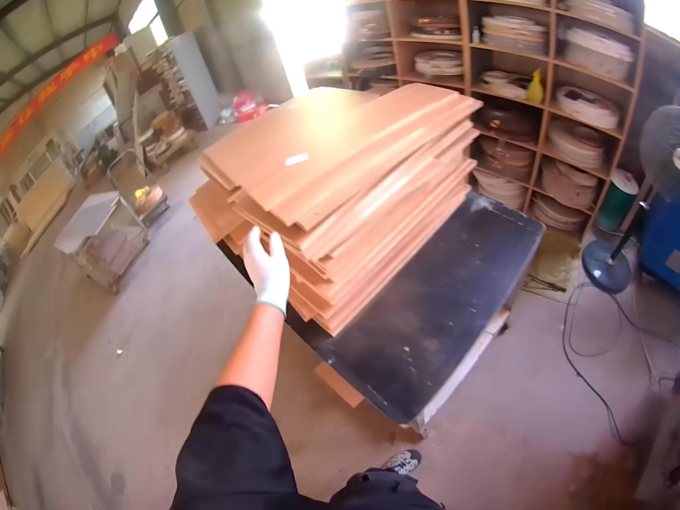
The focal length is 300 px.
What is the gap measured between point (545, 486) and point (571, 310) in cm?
107.7

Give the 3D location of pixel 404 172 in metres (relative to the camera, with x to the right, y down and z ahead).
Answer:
(0.176, -0.229, 0.784)

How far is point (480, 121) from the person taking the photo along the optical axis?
4.647ft

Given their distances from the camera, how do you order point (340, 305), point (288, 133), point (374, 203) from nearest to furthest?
point (374, 203) < point (340, 305) < point (288, 133)

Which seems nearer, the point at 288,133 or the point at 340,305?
the point at 340,305

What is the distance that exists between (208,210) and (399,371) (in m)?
0.896

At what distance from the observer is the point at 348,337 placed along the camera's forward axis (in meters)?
0.866

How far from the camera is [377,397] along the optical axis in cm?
73.8

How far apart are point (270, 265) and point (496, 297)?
27.46 inches

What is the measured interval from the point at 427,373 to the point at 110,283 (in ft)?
8.757

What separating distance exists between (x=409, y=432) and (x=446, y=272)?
0.847 m

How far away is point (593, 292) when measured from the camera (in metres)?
1.357

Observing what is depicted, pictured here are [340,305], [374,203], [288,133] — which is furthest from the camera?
[288,133]

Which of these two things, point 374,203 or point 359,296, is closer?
point 374,203

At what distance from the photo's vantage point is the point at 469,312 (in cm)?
82.4

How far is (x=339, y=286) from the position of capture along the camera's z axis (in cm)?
82.3

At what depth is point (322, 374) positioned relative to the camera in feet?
4.331

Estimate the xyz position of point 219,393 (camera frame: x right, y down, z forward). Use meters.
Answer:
(-0.163, 0.183, 0.341)

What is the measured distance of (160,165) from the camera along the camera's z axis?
3426 mm

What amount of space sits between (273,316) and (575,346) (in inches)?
68.85

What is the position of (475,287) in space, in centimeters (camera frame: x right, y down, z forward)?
(43.4, 10.5, 87.3)

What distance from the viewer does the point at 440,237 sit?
3.368 ft
